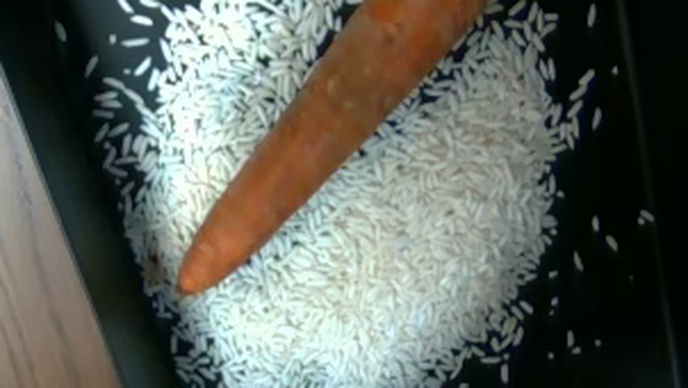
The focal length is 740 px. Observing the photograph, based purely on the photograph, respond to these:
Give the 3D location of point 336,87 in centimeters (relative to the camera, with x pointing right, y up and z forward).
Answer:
(-0.3, 2.8, 20.0)

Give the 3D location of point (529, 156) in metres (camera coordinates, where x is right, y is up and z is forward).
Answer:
(0.058, 0.012, 0.246)

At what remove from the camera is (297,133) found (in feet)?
0.671

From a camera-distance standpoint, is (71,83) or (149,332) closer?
(71,83)

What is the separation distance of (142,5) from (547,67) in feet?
0.411

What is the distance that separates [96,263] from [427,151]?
0.106 m

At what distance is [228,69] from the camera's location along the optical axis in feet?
0.703

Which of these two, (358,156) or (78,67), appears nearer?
(78,67)

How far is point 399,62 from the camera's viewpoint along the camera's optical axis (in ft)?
0.656

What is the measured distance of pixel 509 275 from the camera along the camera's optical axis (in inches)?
10.06

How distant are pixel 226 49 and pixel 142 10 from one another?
0.027 metres

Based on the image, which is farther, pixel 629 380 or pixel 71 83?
pixel 629 380

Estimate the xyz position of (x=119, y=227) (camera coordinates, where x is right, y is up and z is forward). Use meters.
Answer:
(-0.068, -0.010, 0.218)

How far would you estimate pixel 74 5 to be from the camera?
0.655 feet

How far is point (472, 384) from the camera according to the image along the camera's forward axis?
0.264 metres

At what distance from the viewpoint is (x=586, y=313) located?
0.877ft

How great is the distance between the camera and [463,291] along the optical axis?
0.253 m

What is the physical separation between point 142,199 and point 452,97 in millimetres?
100

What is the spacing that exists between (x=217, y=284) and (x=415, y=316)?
0.069 meters

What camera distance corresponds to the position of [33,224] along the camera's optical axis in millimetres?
216

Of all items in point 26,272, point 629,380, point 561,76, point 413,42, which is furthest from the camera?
point 629,380

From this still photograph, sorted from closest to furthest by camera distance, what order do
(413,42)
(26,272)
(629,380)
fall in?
1. (413,42)
2. (26,272)
3. (629,380)

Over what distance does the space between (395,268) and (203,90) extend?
84 mm
